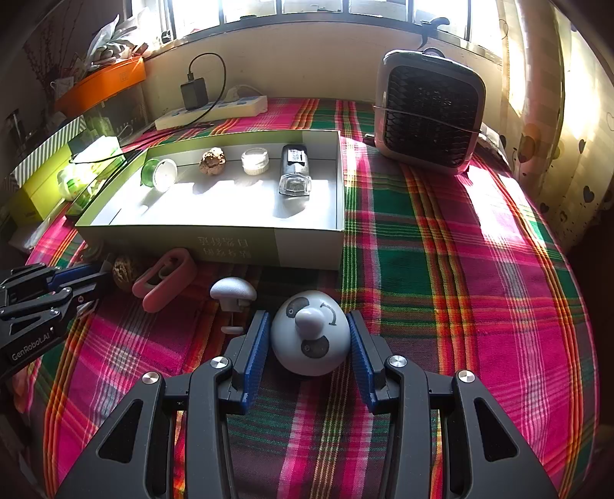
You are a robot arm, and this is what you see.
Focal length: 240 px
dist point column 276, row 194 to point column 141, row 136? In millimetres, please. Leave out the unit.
470
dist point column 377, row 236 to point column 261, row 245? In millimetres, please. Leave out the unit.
85
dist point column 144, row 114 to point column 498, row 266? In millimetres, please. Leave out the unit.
777
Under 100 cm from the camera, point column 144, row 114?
Yes.
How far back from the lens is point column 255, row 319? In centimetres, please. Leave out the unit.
11.0
